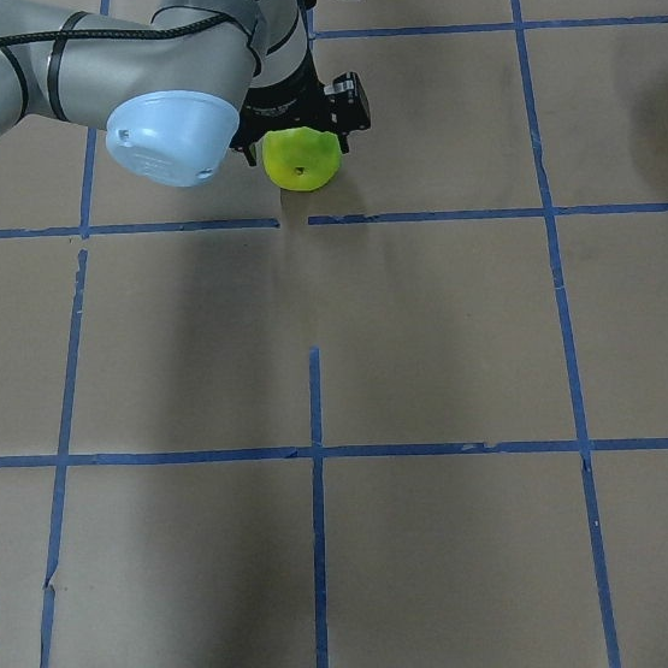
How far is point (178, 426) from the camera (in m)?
0.801
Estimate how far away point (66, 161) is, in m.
0.934
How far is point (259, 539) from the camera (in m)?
0.755
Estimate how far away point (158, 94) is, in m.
0.513
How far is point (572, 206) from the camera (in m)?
0.872
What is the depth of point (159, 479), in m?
0.783
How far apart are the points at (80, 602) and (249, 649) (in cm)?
15.6
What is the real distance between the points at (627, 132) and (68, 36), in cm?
62.0
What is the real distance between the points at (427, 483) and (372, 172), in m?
0.324
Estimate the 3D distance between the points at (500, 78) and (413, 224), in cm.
20.7
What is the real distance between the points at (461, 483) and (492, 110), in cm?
40.5
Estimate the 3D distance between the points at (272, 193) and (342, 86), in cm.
20.0
